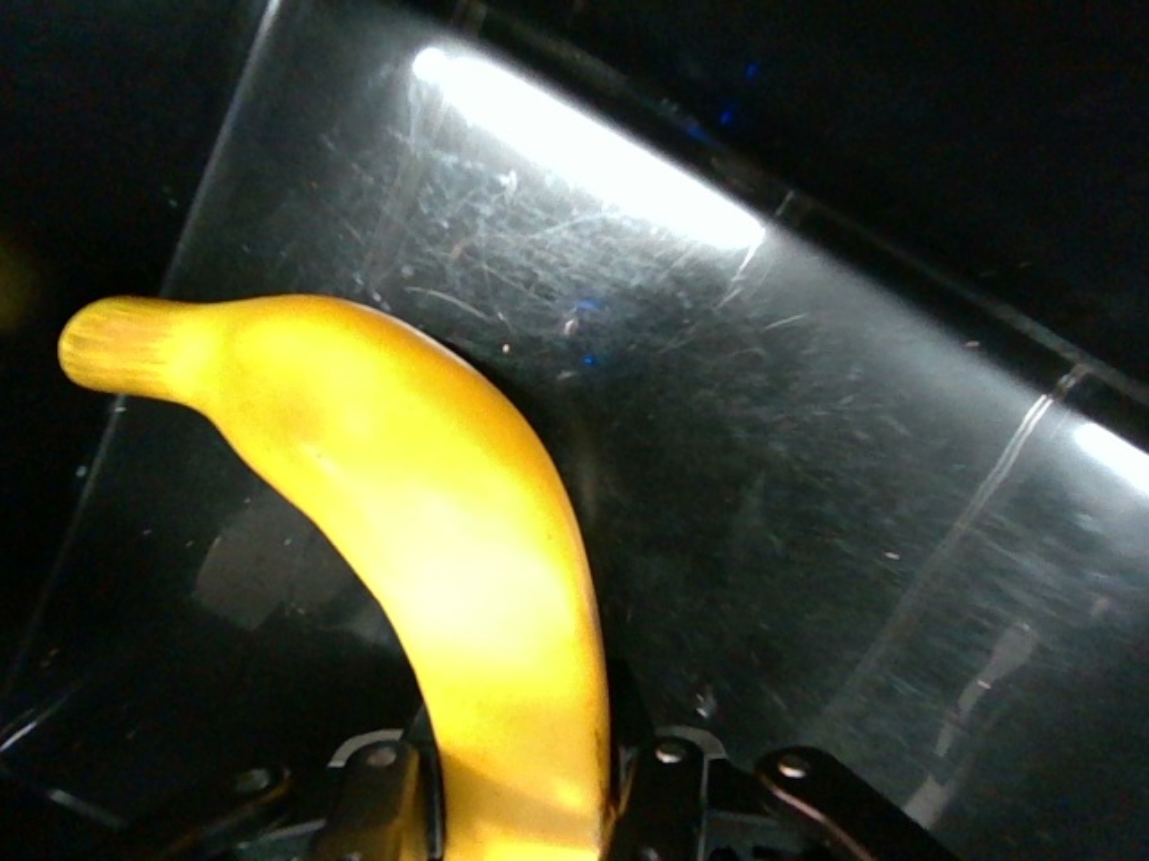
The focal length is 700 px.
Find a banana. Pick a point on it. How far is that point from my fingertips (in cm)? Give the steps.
Where the fingertips would meet: pixel (536, 701), depth ~ 16.4 cm
Banana: pixel (417, 467), depth ~ 10.1 cm
Forward = object depth - fingertip depth = 10.1 - 16.4 = -6.3 cm
Right of the fingertips ~ -1.3 cm
Down from the fingertips ~ -5.8 cm
Total distance = sqrt(forward**2 + right**2 + down**2) = sqrt((-6.3)**2 + (-1.3)**2 + (-5.8)**2) = 8.7 cm
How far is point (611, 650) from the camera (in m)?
0.161
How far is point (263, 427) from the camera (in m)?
0.104
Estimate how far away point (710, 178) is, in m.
0.135
